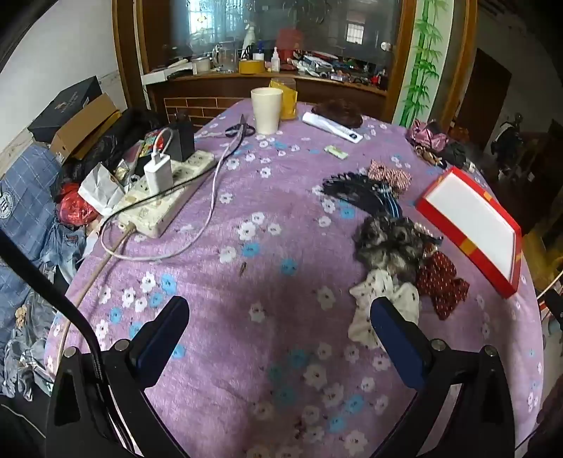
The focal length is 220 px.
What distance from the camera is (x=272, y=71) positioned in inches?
26.43

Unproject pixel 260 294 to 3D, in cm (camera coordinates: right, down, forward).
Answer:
(-2.1, 6.3, 23.1)

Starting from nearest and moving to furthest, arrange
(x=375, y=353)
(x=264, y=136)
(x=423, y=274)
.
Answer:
(x=375, y=353) < (x=423, y=274) < (x=264, y=136)

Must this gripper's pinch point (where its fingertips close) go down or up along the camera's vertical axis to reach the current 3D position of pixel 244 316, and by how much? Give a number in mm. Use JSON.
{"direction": "down", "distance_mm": 50}

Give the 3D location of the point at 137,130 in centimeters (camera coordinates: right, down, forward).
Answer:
(-71.7, -52.8, 81.9)

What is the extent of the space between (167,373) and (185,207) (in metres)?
0.235

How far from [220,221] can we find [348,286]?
0.190 m

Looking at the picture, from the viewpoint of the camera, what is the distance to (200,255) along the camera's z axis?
25.8cm

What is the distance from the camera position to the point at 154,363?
0.064 metres

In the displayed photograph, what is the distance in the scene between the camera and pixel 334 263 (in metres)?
0.259

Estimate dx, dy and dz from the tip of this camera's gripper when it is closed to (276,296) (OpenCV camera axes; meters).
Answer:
(-0.004, 0.031, 0.100)

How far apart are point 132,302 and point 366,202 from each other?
0.354 meters

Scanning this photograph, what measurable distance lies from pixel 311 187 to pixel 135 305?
0.310 m

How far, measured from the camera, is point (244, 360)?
0.185 m

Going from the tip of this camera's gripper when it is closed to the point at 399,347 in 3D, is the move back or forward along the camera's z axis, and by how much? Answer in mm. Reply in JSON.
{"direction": "back", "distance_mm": 61}

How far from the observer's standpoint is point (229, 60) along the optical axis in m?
0.640

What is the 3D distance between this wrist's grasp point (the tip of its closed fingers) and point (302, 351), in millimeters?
104

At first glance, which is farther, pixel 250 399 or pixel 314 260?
pixel 314 260

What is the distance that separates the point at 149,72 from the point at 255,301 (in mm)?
1267

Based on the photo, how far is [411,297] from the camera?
0.194 metres

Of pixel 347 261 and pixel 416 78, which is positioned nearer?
pixel 347 261

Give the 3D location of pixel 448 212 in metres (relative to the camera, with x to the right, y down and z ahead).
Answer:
(0.326, -0.045, 0.325)

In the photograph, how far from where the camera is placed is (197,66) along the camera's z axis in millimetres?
664

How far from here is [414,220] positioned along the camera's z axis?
0.314m

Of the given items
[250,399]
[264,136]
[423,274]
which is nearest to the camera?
[250,399]

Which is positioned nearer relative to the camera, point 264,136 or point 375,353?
point 375,353

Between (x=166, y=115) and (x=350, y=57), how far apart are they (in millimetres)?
987
